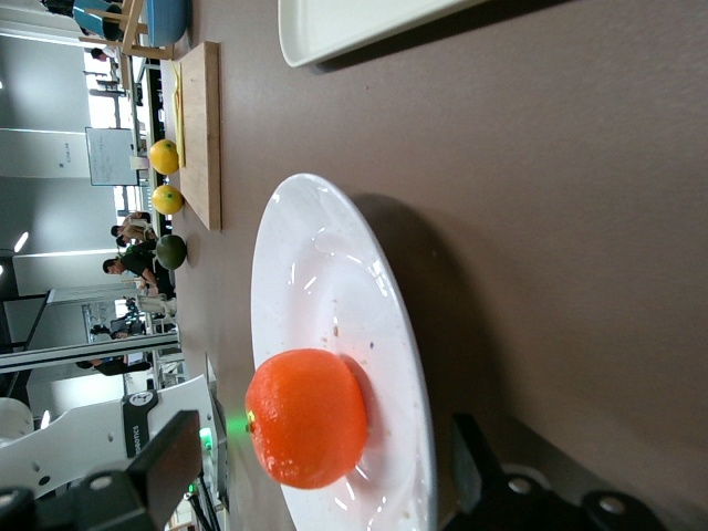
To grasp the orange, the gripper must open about 6 centimetres.
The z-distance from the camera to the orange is 20 centimetres.
